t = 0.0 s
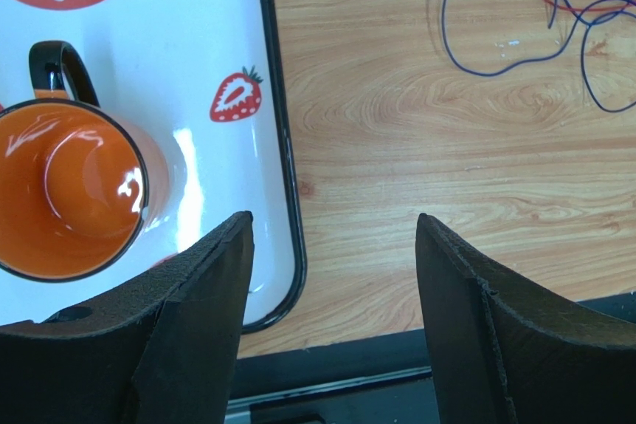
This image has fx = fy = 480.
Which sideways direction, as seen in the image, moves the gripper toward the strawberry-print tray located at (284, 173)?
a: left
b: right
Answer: a
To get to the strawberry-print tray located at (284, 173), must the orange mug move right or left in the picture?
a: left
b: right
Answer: b
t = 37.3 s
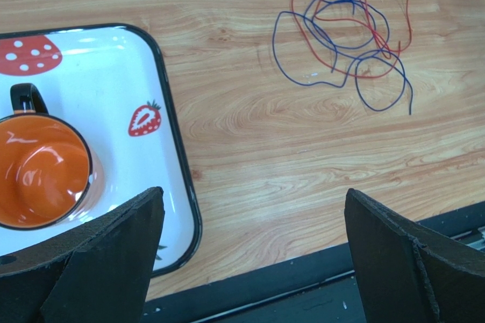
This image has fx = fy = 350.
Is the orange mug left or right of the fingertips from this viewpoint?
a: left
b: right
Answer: a
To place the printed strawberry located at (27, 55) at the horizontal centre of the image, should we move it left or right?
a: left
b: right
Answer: b
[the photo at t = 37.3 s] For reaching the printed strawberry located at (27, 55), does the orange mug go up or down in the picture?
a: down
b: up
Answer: b
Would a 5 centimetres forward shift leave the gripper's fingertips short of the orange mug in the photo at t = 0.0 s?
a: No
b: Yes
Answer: b
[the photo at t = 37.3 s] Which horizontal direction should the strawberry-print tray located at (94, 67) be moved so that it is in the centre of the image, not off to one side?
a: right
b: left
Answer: a
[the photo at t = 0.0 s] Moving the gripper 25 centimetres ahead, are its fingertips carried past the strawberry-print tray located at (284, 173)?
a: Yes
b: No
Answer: a
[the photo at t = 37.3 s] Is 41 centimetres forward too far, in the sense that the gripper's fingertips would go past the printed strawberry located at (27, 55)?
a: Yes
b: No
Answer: a
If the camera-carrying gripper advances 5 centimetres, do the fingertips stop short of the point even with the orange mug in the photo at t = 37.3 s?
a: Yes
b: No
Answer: a
